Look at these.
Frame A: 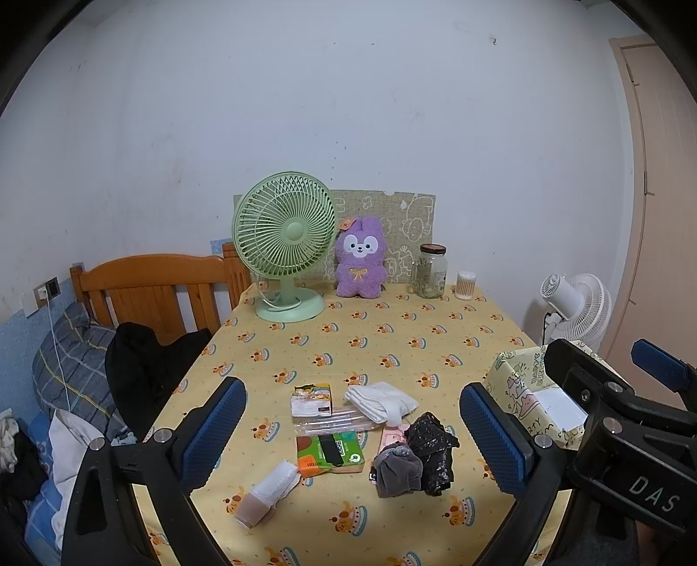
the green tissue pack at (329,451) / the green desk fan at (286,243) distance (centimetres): 36.2
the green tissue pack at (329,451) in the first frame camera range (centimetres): 26.8
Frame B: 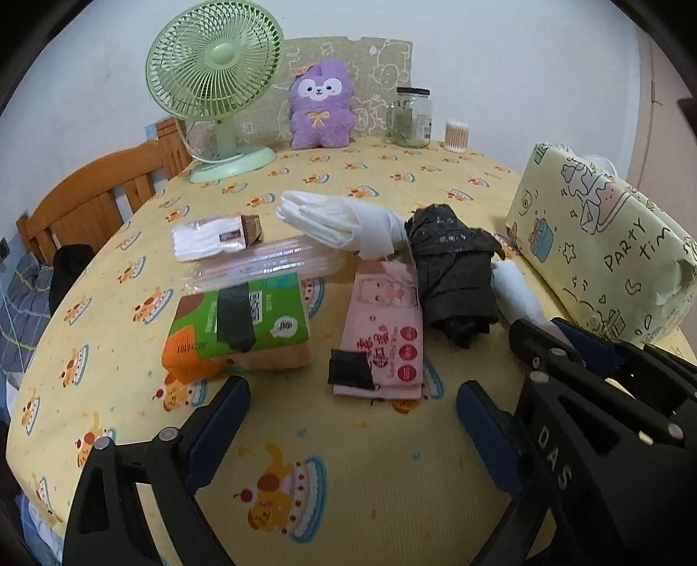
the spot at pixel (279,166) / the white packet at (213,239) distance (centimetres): 31.6
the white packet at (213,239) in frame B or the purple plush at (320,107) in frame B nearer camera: white packet
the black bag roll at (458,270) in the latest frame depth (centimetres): 13.4
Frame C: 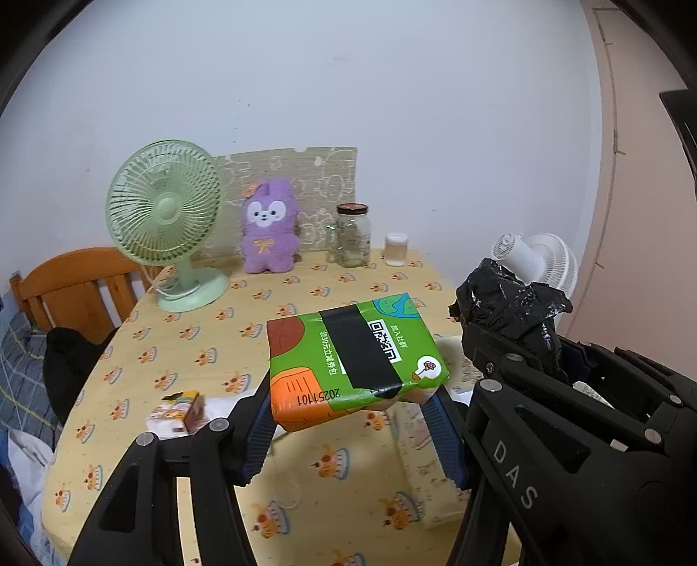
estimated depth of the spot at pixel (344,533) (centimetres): 17.1
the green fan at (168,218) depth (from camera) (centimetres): 33.4
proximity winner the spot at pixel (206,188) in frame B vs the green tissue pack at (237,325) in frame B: green tissue pack at (237,325) in frame B
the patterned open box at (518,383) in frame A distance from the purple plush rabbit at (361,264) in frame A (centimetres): 50.4
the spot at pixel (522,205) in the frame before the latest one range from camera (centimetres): 18.2
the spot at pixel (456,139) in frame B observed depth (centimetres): 48.5
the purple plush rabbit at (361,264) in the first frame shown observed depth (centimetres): 69.0
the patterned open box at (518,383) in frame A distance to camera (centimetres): 25.7
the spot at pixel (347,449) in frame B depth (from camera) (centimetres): 9.9
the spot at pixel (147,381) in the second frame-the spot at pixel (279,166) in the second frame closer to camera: spot at pixel (147,381) in the second frame
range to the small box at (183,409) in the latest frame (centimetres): 22.7
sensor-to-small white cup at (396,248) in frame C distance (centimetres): 62.1
